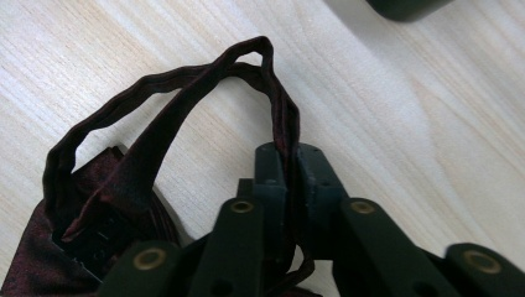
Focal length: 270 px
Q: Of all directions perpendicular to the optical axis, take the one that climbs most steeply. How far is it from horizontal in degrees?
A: 5
